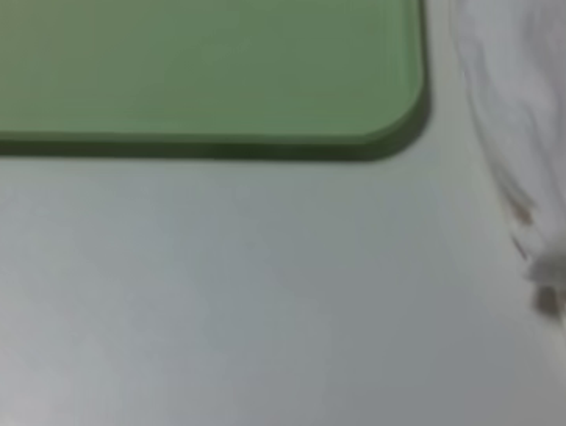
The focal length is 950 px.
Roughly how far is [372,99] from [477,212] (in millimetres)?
65

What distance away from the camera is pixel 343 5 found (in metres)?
0.418

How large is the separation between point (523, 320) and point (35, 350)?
0.179m

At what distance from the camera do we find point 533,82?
375mm

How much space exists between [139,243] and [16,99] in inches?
3.46

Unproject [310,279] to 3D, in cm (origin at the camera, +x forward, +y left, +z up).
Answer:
(36.0, -1.0, -2.5)

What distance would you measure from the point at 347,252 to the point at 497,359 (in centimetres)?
6.7

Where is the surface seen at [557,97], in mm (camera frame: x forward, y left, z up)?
(372, -107, 45)

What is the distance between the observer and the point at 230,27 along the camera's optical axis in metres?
0.413

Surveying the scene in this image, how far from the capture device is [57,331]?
35.2cm

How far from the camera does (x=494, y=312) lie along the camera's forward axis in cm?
35.4

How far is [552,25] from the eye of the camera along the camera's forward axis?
0.390 m

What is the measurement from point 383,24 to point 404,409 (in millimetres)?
169

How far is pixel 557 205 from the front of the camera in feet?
1.137

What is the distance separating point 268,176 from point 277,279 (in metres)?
0.045

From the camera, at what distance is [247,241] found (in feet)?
1.207

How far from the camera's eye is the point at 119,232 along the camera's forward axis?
1.216ft

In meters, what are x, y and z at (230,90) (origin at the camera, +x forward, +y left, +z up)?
(0.398, 0.022, 0.052)
